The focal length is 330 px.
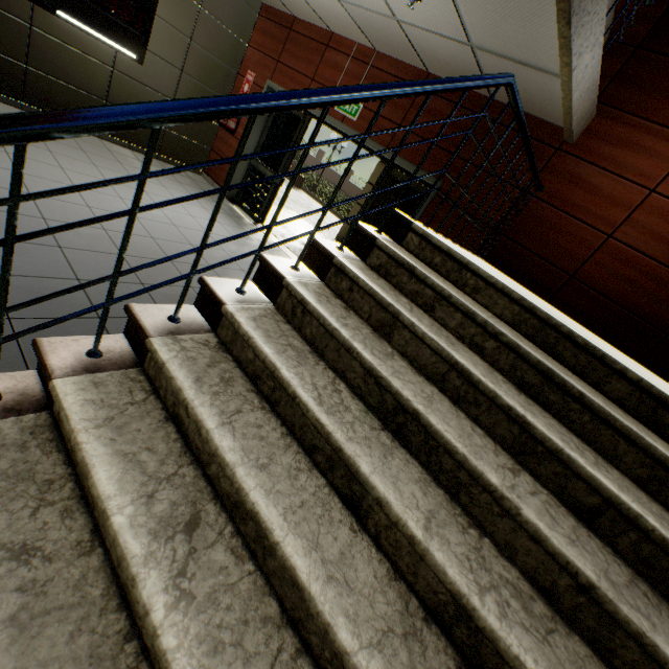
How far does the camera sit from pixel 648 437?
4.67 ft

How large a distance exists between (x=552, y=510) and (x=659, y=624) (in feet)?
1.21

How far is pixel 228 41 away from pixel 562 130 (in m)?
6.00

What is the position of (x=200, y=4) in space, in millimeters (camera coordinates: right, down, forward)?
(-2235, -5488, 5566)

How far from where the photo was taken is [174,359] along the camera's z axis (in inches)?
53.1

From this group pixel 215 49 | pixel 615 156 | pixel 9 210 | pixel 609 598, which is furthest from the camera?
pixel 215 49

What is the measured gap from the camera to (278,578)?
3.36ft

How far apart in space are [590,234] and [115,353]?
4.39m

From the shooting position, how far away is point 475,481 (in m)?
1.23

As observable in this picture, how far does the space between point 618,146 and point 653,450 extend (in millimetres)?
3513

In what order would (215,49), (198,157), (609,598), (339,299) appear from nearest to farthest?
(609,598), (339,299), (215,49), (198,157)

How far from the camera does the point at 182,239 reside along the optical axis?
14.3 ft

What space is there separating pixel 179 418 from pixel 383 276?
1352mm

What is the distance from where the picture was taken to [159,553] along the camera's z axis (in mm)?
961

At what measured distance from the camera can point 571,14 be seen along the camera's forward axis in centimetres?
204

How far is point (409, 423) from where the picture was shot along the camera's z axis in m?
1.37

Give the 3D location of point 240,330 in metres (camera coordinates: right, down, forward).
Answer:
(-0.41, -0.02, 1.47)

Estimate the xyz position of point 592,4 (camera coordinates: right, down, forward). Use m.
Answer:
(1.63, -2.09, 2.12)

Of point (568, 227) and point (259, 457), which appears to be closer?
point (259, 457)

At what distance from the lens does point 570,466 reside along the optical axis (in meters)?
1.28

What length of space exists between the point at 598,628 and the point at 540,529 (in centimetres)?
31

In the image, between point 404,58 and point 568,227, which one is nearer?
point 568,227

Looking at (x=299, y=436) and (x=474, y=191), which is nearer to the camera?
(x=299, y=436)
